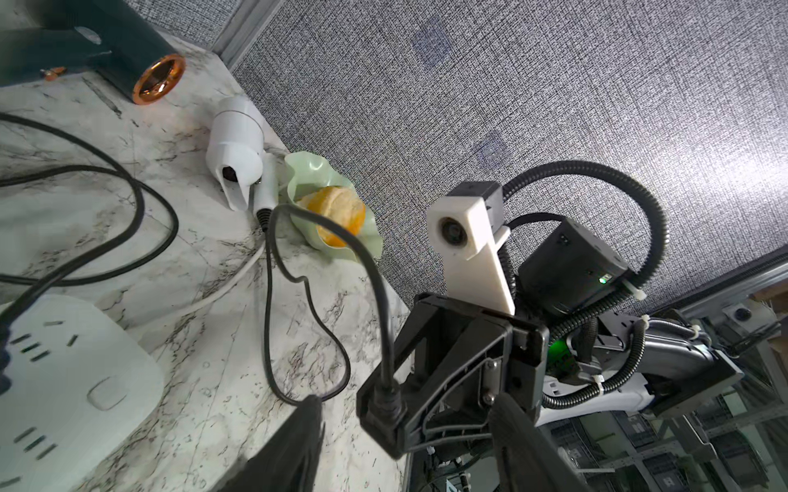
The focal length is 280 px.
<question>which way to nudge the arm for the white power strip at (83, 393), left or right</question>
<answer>Left for the white power strip at (83, 393).</answer>
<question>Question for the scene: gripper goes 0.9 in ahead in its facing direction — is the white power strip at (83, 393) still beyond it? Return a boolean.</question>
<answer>True</answer>
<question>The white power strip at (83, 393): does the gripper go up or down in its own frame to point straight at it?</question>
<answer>Move the gripper down.</answer>
